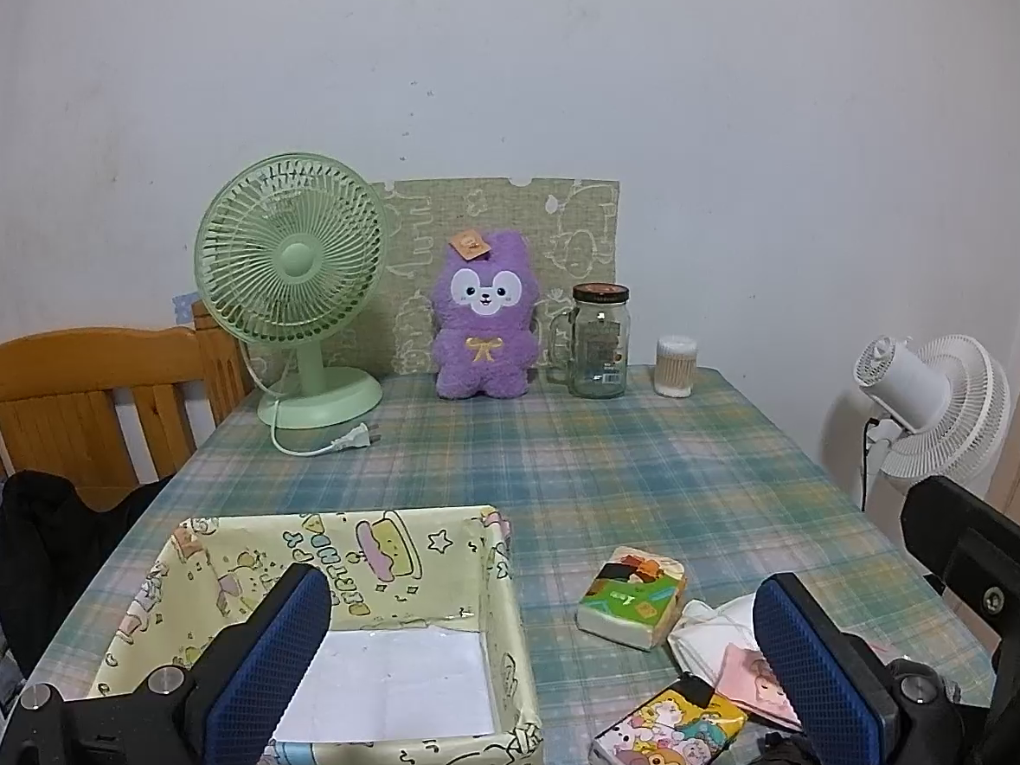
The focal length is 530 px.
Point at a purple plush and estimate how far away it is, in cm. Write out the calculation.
Location: (482, 299)
Opposite edges: (437, 315), (531, 313)
Apparent span = sqrt((531 - 437)^2 + (315 - 313)^2) = 94 px
Real span ≈ 12.1 cm
Distance = focal length * real span / apparent span = 530 * 12.1 / 94 = 68.2 cm
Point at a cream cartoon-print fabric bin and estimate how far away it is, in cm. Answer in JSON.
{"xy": [414, 565], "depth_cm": 29.1}
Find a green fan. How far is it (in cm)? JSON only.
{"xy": [290, 241], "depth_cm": 48.0}
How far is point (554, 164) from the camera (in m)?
0.669
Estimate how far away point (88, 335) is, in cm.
63.5
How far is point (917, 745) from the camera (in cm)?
4.9
